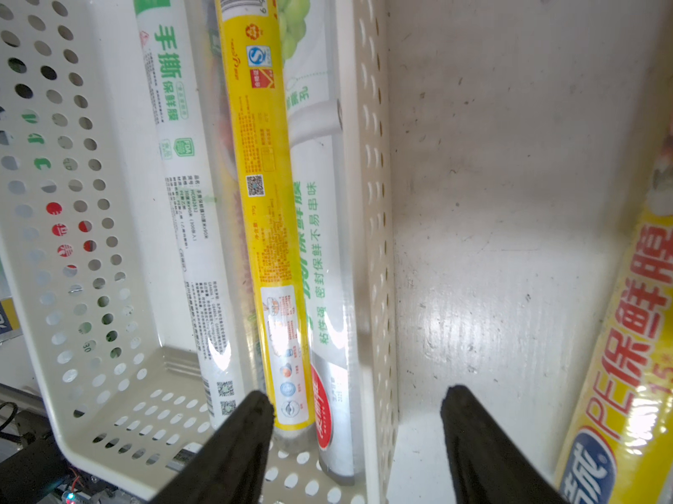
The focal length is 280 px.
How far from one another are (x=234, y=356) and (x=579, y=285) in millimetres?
211

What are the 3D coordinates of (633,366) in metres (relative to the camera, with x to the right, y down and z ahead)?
(0.131, 0.047, 0.119)

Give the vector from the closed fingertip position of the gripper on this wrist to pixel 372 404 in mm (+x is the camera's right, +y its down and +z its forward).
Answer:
(6, 7, 20)

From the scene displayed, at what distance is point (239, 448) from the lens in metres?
0.073

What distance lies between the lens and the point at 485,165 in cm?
14.8

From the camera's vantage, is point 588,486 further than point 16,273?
No

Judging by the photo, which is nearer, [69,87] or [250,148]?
[250,148]

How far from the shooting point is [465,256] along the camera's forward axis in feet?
0.530

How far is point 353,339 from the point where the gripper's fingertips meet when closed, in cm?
5.7

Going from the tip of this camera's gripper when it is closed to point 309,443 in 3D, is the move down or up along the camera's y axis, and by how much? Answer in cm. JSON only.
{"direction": "down", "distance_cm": 7.1}

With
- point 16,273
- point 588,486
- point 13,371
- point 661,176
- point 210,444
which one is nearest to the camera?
point 210,444

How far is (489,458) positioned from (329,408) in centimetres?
11.4

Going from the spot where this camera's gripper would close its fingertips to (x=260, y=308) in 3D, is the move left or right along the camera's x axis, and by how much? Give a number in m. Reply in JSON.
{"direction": "left", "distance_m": 0.056}

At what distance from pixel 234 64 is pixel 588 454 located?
0.254 meters

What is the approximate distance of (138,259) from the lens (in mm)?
258

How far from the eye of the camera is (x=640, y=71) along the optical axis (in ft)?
0.389

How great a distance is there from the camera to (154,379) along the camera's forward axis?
0.268 metres

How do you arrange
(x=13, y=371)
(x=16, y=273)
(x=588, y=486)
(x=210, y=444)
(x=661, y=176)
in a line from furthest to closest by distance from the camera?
(x=13, y=371)
(x=16, y=273)
(x=588, y=486)
(x=661, y=176)
(x=210, y=444)

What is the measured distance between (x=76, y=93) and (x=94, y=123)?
2.0 cm

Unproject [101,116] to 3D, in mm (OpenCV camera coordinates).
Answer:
(-186, -101, 232)

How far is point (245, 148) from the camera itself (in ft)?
0.506

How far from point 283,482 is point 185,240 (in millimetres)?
155

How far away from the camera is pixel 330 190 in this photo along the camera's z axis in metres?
0.135

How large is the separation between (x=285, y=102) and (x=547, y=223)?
0.489ft

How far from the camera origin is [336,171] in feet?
0.430

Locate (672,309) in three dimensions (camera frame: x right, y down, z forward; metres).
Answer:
(0.135, 0.022, 0.108)

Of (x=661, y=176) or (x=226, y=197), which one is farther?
(x=226, y=197)
